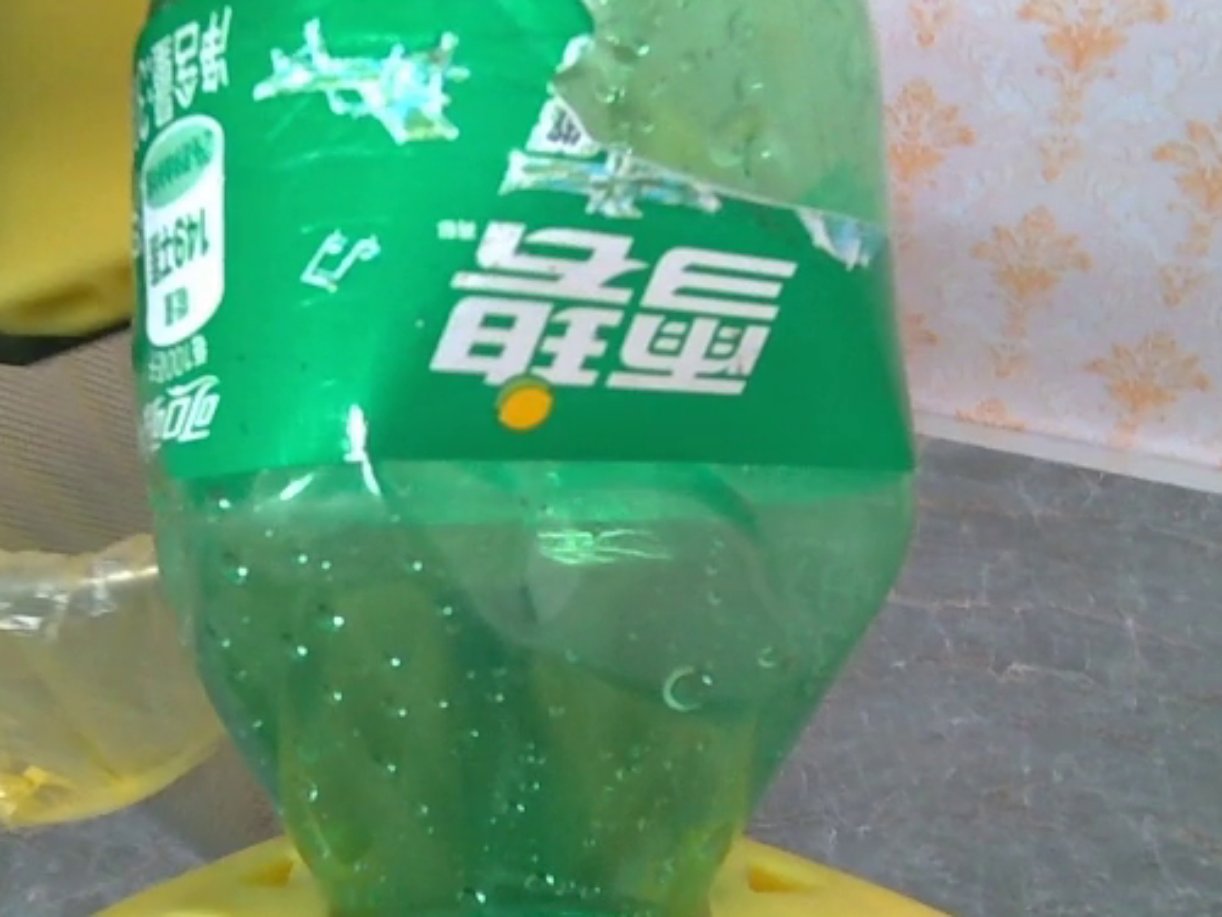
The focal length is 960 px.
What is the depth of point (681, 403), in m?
0.065
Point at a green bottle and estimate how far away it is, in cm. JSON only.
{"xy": [530, 432], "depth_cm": 6.2}
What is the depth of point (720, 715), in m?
0.068
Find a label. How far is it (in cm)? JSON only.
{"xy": [398, 262], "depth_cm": 6.0}
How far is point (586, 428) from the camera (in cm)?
6.3
